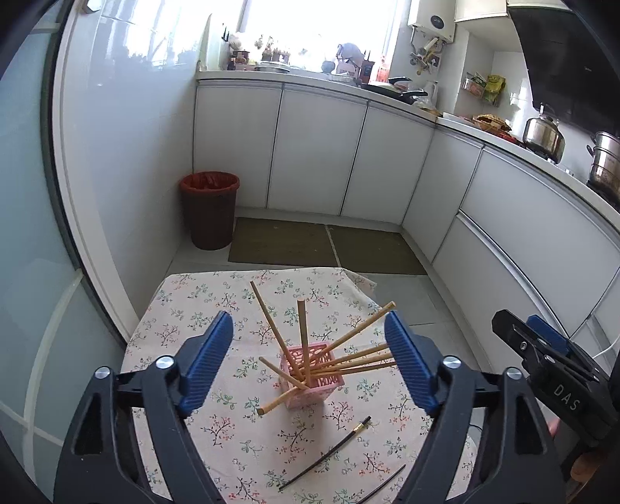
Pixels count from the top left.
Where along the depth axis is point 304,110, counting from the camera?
About 94.6 cm
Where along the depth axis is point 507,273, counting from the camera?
About 63.0 cm
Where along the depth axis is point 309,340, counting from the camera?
About 46.1 cm
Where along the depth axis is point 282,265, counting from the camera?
About 103.4 cm
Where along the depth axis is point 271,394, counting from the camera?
About 35.4 cm
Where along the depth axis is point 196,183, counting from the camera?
About 97.3 cm
